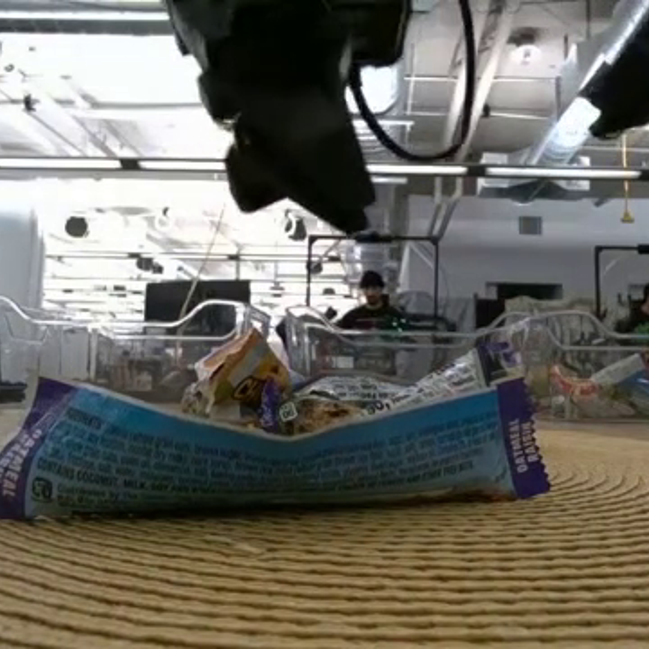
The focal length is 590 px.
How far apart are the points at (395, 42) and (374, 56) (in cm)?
1.4
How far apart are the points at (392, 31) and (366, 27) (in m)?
0.014
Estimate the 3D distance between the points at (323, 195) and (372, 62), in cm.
9.5
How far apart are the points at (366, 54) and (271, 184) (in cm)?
9.1
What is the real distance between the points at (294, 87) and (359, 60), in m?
0.078
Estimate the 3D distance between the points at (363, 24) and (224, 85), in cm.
7.6
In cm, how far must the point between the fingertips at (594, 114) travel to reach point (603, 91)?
1.9
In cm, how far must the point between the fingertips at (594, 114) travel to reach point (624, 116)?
2.3
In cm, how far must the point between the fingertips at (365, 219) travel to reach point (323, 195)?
2.8
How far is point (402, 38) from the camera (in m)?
0.307
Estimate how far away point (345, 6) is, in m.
0.282
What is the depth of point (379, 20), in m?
0.294
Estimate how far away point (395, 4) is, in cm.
28.7
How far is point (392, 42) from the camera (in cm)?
30.9
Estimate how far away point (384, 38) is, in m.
0.306
